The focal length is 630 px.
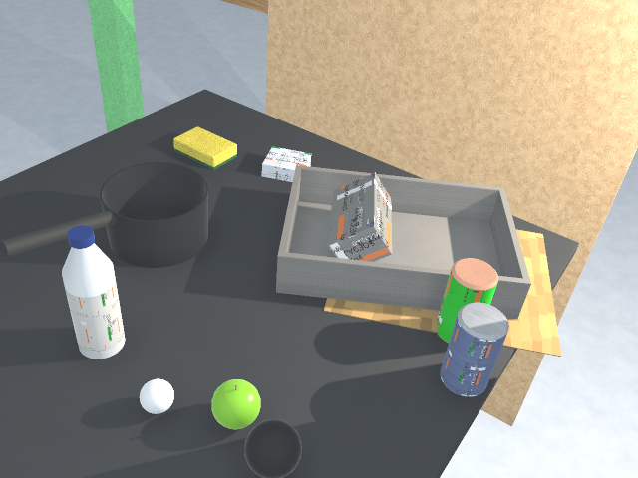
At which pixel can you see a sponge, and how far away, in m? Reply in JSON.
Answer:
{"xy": [205, 147], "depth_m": 1.256}

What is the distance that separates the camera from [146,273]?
0.998 meters

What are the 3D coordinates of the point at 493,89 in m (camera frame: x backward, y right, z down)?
(-1.379, 0.384, -0.330)

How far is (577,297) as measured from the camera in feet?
7.619

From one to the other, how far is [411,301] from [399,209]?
25.0 cm

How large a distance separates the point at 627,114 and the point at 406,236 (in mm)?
532

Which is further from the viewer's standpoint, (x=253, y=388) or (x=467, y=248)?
(x=467, y=248)

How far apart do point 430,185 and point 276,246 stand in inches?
11.83

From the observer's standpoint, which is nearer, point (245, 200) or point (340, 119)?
point (245, 200)

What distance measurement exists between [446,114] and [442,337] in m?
0.713

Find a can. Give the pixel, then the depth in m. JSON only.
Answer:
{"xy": [474, 349], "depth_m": 0.794}

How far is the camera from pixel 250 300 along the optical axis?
0.969 metres

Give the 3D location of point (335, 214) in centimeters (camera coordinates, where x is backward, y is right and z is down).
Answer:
(-105.8, 2.8, -4.1)

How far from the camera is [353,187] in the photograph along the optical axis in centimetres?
109.3

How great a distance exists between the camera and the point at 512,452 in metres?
1.777

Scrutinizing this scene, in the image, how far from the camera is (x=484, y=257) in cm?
109.0

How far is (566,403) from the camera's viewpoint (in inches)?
75.92

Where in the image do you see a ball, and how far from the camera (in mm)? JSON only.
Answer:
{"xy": [157, 396], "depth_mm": 770}

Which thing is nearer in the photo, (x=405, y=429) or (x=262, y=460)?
(x=262, y=460)

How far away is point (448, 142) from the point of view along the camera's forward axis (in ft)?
4.955
